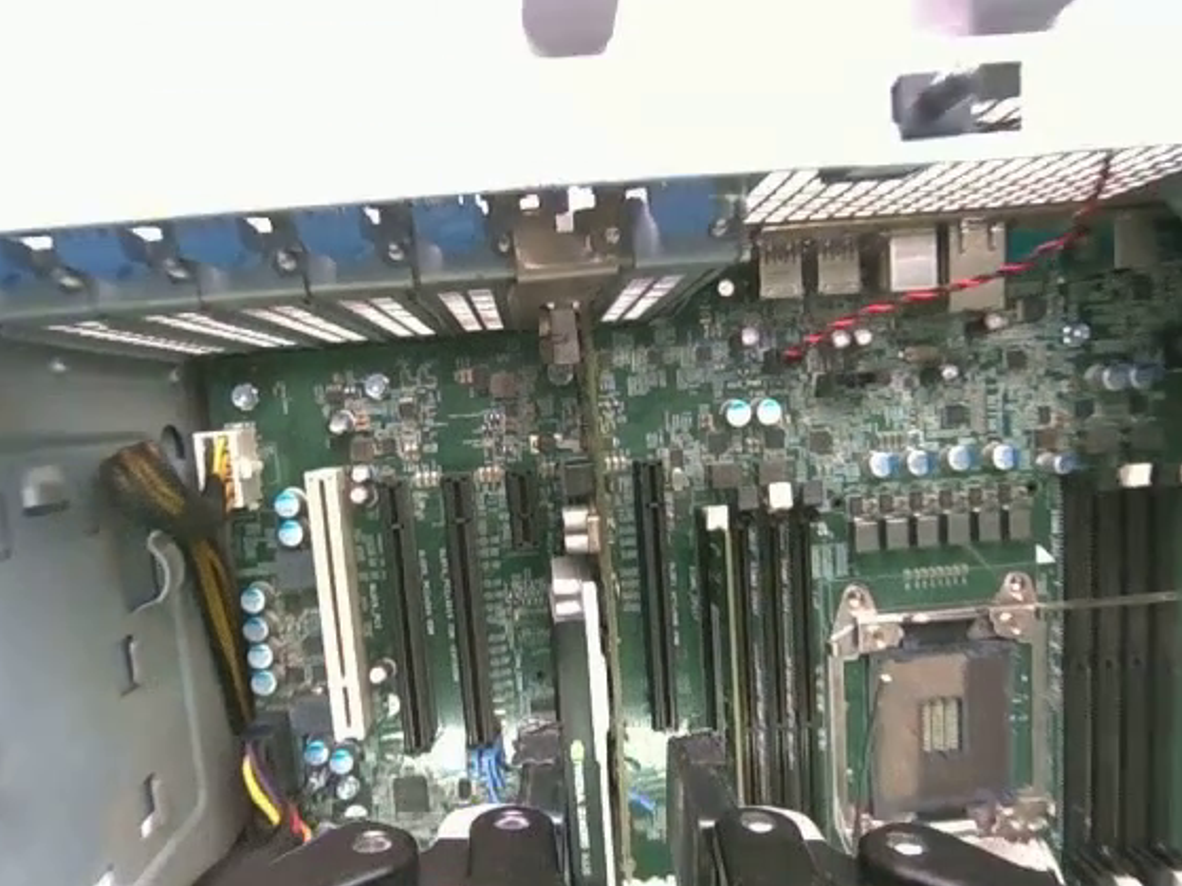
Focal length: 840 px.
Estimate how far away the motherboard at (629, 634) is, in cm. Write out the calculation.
Real size: about 30.4 cm
Opposite edges: (260, 704), (1148, 538)
Size in pixels = sqrt((1148 - 260)^2 + (704 - 538)^2) = 903 px
Depth = focal length * real size / size in pixels = 840 * 30.4 / 903 = 28.3 cm
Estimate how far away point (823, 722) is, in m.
0.283
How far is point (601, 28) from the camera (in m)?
0.266
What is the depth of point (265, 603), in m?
0.267
